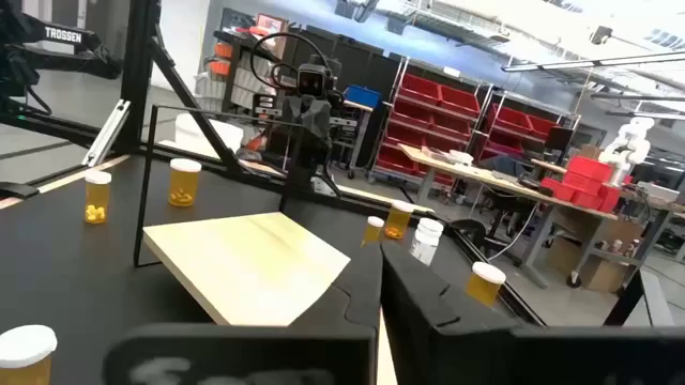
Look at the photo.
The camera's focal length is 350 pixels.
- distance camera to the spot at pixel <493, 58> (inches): 187.0
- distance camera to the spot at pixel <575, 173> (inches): 110.6
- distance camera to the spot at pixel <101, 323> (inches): 11.8
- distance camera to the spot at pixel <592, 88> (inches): 184.9
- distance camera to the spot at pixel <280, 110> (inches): 23.2
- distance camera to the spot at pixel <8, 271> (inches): 12.8
